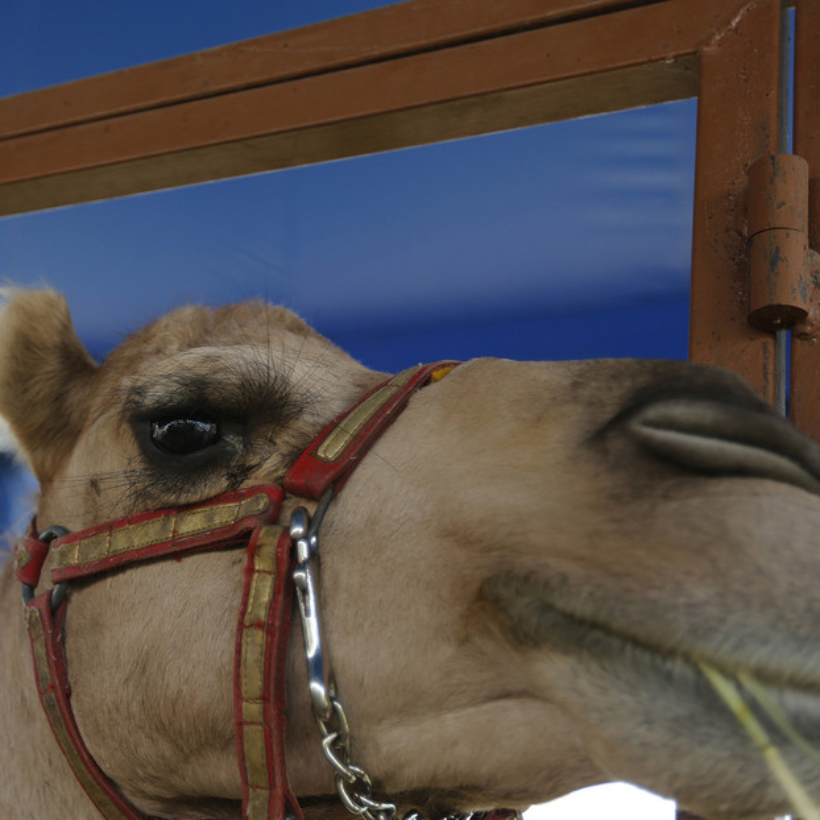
Jaw opening for the door hinge?
[A] 2.2 cm [B] 3.5 cm [C] 1.4 cm

B

What's the real length of the door hinge, longest dimension?
[A] 5.2 cm [B] 9.3 cm

B

Can u tell how long the metal clasp is
[A] 11.3 cm [B] 16.4 cm

A

camera to the metal clasp distance pls
[A] 55.7 cm [B] 18.3 cm [C] 26.5 cm [D] 38.4 cm

A

How distant is the metal clasp seen at (311, 611) from the door hinge seen at (785, 251)?
[A] 30.6 cm [B] 56.9 cm [C] 16.5 cm

A

